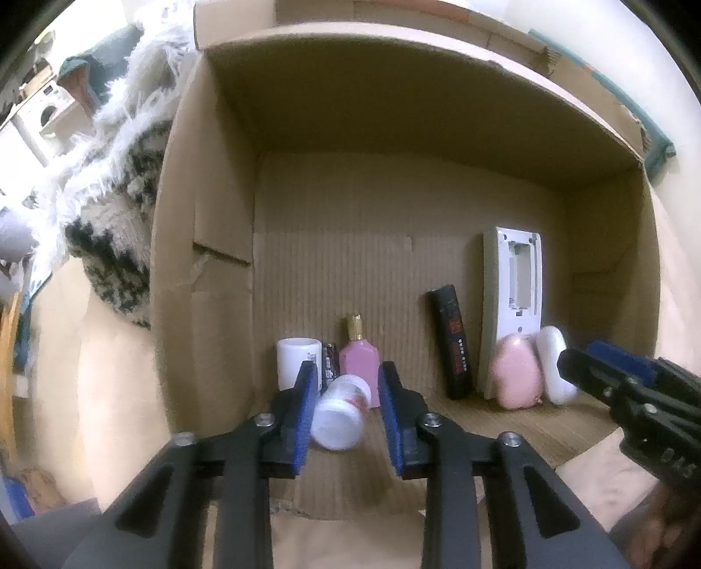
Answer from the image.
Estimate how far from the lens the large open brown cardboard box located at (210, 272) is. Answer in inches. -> 4.2in
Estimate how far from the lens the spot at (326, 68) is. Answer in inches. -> 3.3in
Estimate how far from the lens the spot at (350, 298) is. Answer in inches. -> 6.8in
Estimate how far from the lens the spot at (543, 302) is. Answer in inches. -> 7.1in
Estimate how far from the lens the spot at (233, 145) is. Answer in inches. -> 4.6in
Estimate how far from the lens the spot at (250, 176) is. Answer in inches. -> 5.9in
